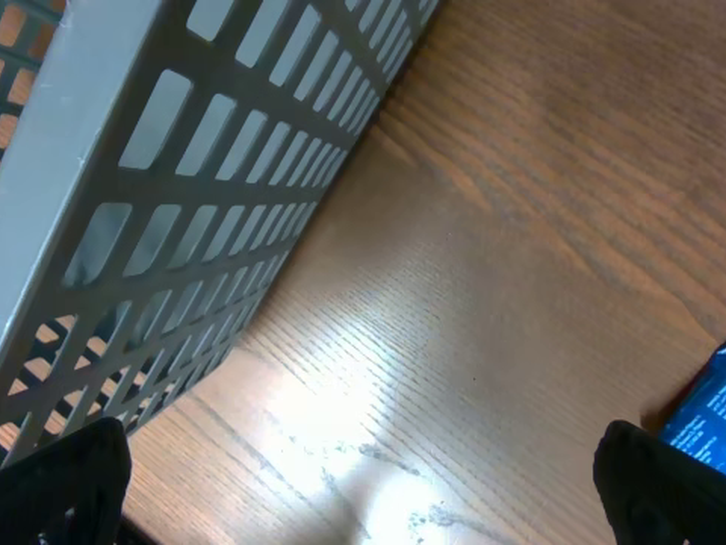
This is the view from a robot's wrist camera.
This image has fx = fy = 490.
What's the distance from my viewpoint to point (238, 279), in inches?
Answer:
Roughly 10.3 in.
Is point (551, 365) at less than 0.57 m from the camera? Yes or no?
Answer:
Yes.
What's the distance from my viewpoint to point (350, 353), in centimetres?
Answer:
36.1 cm.
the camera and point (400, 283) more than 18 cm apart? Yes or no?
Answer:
Yes.
